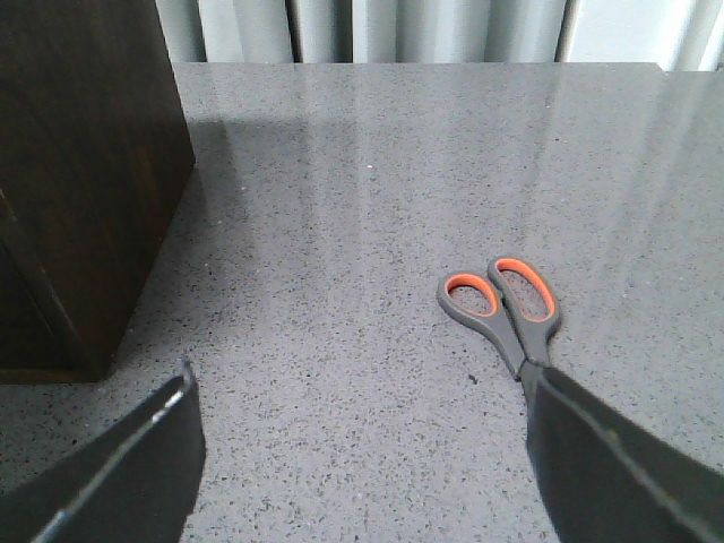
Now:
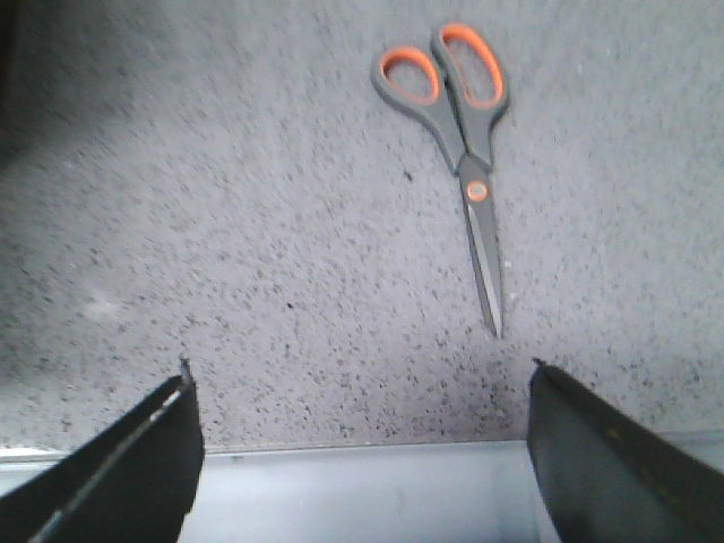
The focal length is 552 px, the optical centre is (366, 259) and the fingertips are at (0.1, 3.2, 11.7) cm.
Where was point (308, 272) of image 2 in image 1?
[379, 462]
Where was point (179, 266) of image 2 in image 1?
[260, 450]
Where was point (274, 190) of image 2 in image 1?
[350, 386]
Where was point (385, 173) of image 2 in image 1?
[451, 375]
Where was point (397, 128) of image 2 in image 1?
[461, 337]
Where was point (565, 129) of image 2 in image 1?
[617, 345]
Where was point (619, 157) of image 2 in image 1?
[675, 372]
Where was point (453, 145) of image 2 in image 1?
[513, 352]
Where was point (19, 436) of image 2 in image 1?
out of view
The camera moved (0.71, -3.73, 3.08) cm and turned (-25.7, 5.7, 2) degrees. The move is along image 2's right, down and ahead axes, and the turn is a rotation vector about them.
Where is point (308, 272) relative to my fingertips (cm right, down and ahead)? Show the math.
In image 1: (379, 462)
Lens distortion: small
With the camera's turn undone = (379, 462) rotated by (25.7, -5.7, -2) degrees = (326, 206)
Shift in y = 206 − 272 = -66 px
Pixels from centre = 206 − 259 = -53 px
Depth = (focal length × move down − pixels from centre × move ahead) ÷ shift = (552 × (-3.73) − (-53) × 3.08) ÷ (-66) = (-2058.96 − (-163.24)) ÷ (-66) = -1895.72 ÷ (-66) = 28.7 cm
Right of the camera = (x − centre x) × depth ÷ focal length = (308 − 366) × 28.7 ÷ 552 = -3.0 cm
Down from the camera = (y − centre y) × depth ÷ focal length = (272 − 259) × 28.7 ÷ 552 = 0.7 cm
From the fingertips = (right, down, depth) − fingertips = (-3.0, 0.7, 28.7) − (0.1, 3.2, 11.7) = (-3.1, -2.5, 17.0) cm
Between the fingers? no
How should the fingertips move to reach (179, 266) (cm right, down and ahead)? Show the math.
In image 1: (260, 450)
Lens distortion: small
With the camera's turn undone = (260, 450) rotated by (25.7, -5.7, -2) degrees = (210, 201)
Shift in y = 201 − 266 = -65 px
Pixels from centre = 201 − 259 = -58 px
Depth = (focal length × move down − pixels from centre × move ahead) ÷ shift = (552 × (-3.73) − (-58) × 3.08) ÷ (-65) = (-2058.96 − (-178.64)) ÷ (-65) = -1880.32 ÷ (-65) = 28.9 cm
Right of the camera = (x − centre x) × depth ÷ focal length = (179 − 366) × 28.9 ÷ 552 = -9.8 cm
Down from the camera = (y − centre y) × depth ÷ focal length = (266 − 259) × 28.9 ÷ 552 = 0.4 cm
From the fingertips = (right, down, depth) − fingertips = (-9.8, 0.4, 28.9) − (0.1, 3.2, 11.7) = (-9.9, -2.8, 17.2) cm
Between the fingers? no
